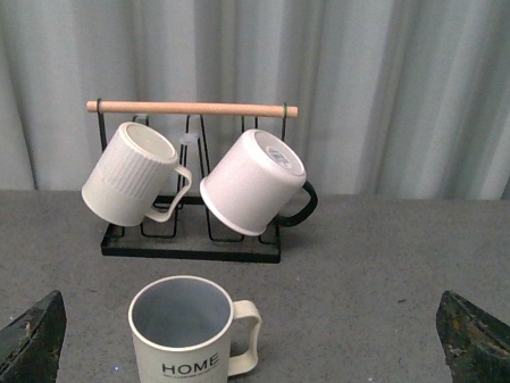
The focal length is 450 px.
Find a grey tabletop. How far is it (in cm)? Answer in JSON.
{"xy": [364, 265], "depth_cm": 55.6}
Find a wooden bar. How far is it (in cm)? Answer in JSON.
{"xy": [194, 108], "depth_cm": 53.9}
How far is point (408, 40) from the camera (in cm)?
62.3
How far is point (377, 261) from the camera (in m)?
0.56
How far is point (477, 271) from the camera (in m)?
0.55
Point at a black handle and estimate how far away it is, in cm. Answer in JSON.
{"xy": [301, 213], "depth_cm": 53.4}
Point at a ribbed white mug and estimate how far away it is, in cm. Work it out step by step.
Pixel: (133, 176)
Edges: (113, 224), (165, 139)
Size in the image = √((165 − 113)² + (224 − 139)²) = 100 px
True size ≈ 11.6 cm
Distance = focal length × true size / size in the image = 450 × 11.6 / 100 = 52.2 cm
